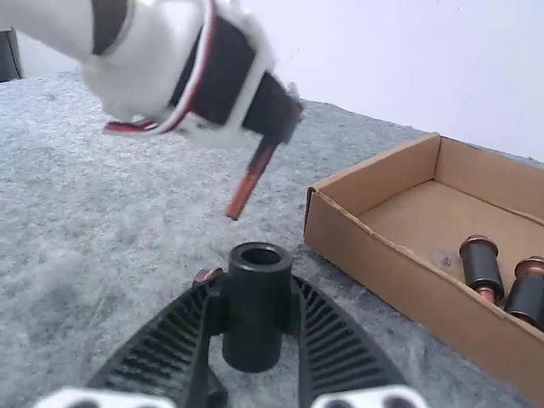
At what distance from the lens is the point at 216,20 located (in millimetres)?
118

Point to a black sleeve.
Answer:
(258,263)

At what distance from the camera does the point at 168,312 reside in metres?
0.095

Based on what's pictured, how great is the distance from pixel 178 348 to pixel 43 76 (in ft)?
1.941

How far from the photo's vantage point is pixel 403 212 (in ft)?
0.927

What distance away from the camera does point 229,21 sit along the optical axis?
124mm

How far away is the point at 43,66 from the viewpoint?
883 mm

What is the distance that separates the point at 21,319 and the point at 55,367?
0.038 m

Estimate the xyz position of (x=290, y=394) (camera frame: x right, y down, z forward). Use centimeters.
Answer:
(0.4, 7.8, 15.9)

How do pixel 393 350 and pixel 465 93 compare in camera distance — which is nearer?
pixel 393 350

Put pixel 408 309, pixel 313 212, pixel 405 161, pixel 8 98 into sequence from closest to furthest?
pixel 408 309, pixel 313 212, pixel 405 161, pixel 8 98

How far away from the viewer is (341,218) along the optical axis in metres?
0.207

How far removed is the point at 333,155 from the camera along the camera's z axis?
368 millimetres

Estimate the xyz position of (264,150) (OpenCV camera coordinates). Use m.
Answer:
(-0.008, -0.027, 0.189)

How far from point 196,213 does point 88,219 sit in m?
0.070

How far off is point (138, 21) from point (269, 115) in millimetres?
59

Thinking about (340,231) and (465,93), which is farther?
(465,93)

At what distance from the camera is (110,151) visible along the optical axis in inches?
13.56
